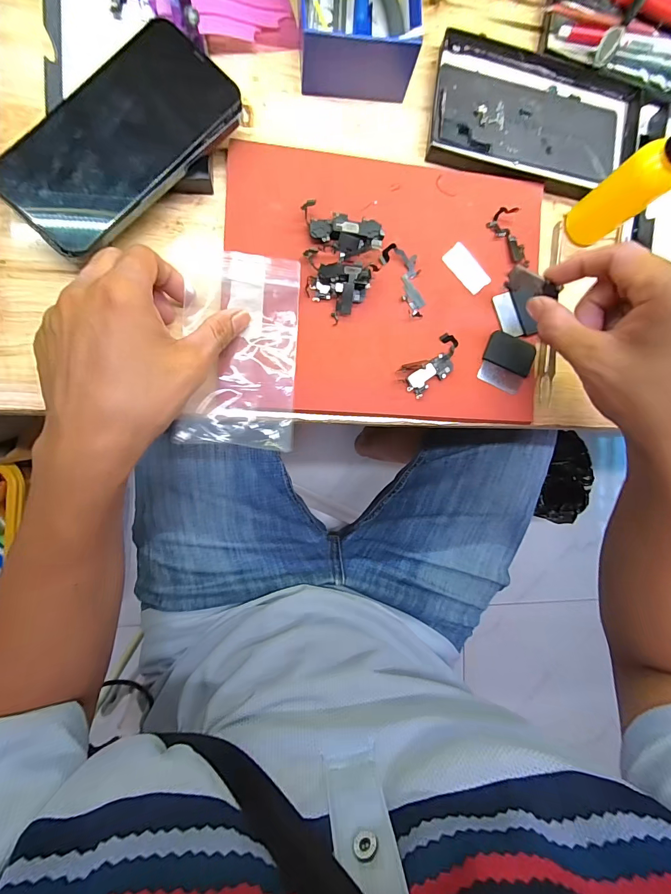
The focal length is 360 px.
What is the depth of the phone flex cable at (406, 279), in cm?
27.6
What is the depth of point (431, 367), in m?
0.275
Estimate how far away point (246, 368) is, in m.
0.249
